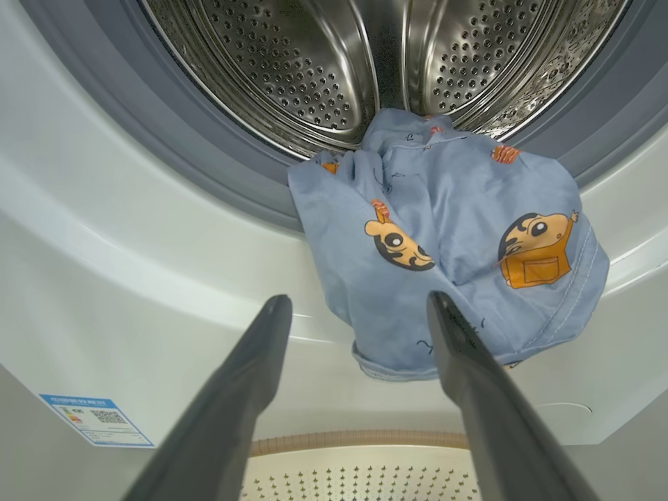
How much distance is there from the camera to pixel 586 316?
0.17 m

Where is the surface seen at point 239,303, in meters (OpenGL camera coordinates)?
(-0.062, -0.035, -0.235)

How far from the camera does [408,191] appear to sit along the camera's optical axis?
18.9 cm

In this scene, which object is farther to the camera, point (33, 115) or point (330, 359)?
point (330, 359)

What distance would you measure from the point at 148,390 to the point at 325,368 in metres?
0.14

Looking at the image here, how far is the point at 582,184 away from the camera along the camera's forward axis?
0.17m

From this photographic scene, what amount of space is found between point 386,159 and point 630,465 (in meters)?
0.47

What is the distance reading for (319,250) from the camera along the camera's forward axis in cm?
17.9

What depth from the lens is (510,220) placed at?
6.67 inches

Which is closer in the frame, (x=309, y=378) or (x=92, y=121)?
(x=92, y=121)

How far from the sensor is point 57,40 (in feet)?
0.45

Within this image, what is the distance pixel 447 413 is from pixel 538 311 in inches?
7.21

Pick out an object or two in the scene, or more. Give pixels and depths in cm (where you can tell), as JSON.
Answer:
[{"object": "drum", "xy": [314, 62]}, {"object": "washing machine", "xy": [63, 278], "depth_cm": 20.4}, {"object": "bear-print garment", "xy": [453, 236], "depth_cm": 17.6}]

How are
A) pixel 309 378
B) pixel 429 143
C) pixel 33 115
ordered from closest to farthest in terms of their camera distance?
pixel 33 115
pixel 429 143
pixel 309 378

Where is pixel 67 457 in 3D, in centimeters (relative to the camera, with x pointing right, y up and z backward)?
(-29.2, -22.7, -39.4)

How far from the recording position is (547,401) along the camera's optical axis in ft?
0.99

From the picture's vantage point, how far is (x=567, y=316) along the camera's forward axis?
0.545 feet

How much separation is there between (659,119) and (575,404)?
0.28 meters
